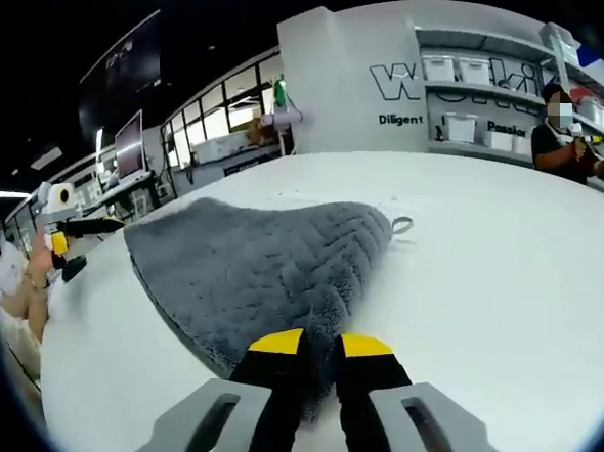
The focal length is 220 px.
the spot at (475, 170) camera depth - 0.459 metres
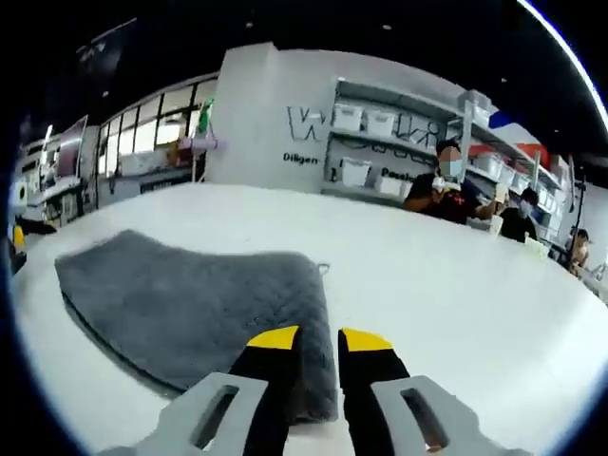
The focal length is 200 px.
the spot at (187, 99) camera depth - 2.658 metres
